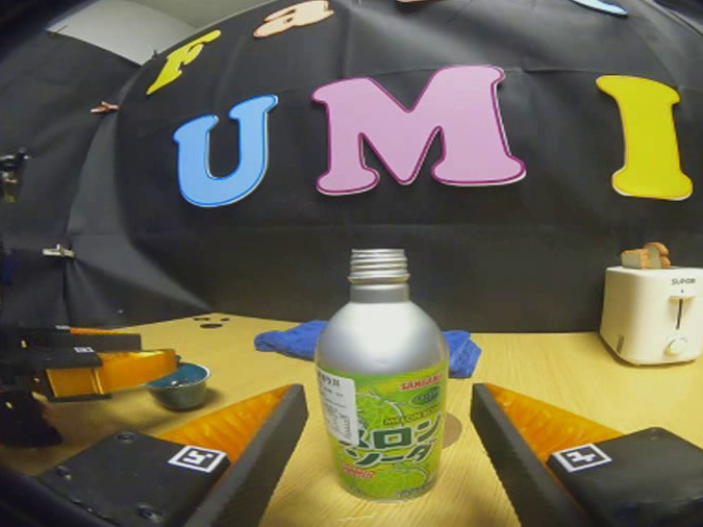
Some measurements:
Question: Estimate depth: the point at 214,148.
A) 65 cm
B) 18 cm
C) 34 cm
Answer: A

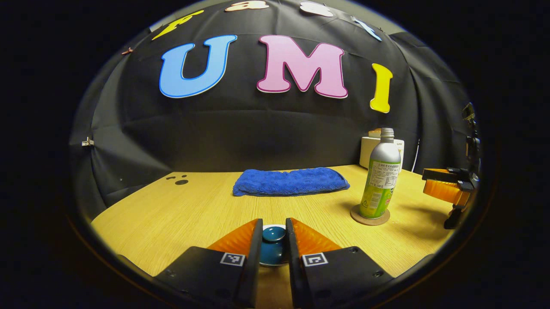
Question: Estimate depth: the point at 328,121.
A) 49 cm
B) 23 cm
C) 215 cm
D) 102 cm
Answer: A

